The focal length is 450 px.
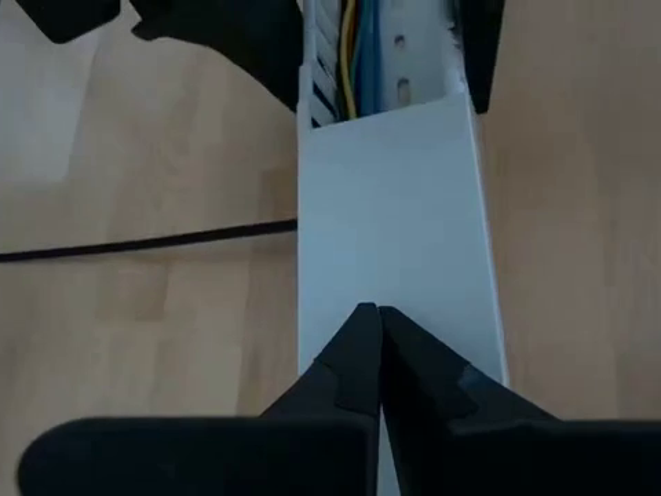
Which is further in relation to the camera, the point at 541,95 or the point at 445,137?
the point at 541,95

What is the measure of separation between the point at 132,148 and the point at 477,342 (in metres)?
0.21

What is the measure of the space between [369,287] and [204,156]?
0.443 ft

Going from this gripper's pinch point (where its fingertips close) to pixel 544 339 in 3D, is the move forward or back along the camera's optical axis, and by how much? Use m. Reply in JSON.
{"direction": "forward", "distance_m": 0.032}

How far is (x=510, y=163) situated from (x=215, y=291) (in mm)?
128

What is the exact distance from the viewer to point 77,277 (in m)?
0.23

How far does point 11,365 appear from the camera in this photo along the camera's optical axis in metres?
0.23

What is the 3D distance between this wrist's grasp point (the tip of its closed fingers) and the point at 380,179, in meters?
0.04

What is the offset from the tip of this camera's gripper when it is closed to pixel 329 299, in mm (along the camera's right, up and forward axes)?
(-13, 6, 5)

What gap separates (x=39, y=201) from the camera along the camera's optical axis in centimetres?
25.4

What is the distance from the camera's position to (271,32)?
0.13 metres

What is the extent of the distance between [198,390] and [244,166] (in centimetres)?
9.8

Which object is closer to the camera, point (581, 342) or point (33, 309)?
point (581, 342)

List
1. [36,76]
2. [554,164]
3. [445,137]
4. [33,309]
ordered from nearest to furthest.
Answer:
[445,137] → [554,164] → [33,309] → [36,76]

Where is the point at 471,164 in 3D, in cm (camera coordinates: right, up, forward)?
(3.5, 2.1, 11.1)

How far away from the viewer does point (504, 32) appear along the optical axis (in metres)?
0.17

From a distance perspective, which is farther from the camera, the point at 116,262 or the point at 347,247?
the point at 116,262

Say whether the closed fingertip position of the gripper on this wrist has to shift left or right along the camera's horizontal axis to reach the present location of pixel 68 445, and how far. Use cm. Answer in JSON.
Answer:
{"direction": "left", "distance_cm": 3.4}

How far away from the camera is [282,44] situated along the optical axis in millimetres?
136

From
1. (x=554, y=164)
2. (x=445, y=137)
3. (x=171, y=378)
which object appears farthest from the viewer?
(x=171, y=378)

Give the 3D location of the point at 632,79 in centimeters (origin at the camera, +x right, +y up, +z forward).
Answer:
(10.3, 5.8, 14.9)

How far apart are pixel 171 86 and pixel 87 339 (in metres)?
0.13

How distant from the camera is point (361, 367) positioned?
74mm

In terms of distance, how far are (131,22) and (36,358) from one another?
192 mm

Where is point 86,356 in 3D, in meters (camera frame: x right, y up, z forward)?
(-0.116, -0.051, 0.213)

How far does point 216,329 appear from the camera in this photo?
18.7cm

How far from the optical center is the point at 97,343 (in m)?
0.21
